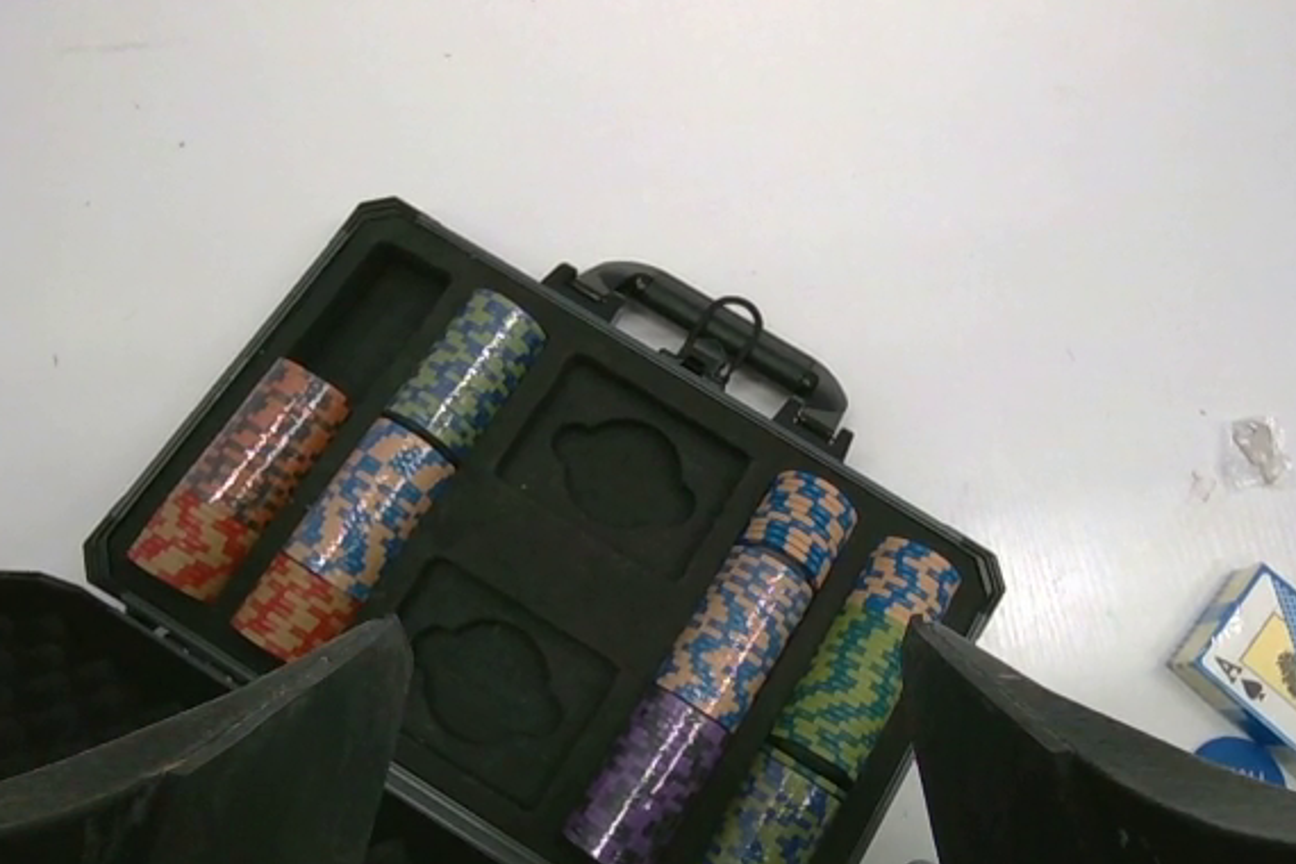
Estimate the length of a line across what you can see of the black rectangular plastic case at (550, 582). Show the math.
Physical size ≈ 27.2 cm
Opposite edges: (401, 831), (718, 305)
Size in pixels = sqrt((718 - 401)^2 + (831 - 305)^2) = 614 px
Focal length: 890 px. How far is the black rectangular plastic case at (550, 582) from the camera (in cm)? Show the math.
Depth = focal length * physical size / size in pixels = 890 * 27.2 / 614 = 39.4 cm
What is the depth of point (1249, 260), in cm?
49.1
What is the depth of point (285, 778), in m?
0.106
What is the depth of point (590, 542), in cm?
37.4
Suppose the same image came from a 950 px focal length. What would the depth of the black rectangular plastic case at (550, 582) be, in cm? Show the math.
Depth = focal length * physical size / size in pixels = 950 * 27.2 / 614 = 42.1 cm
